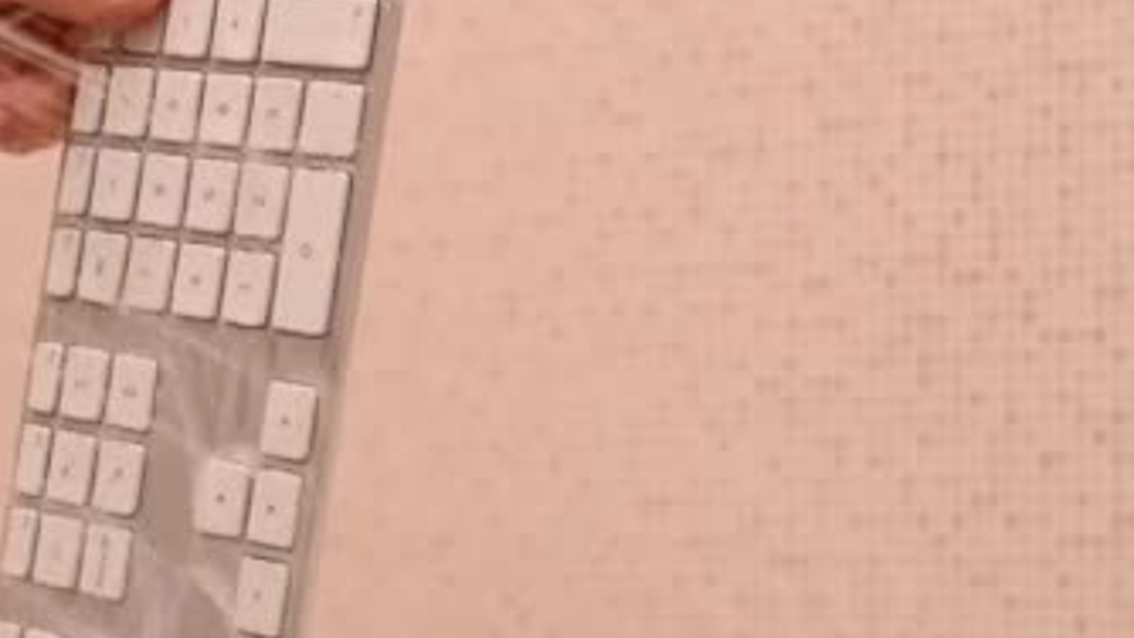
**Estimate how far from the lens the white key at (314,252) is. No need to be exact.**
That's 33 in.

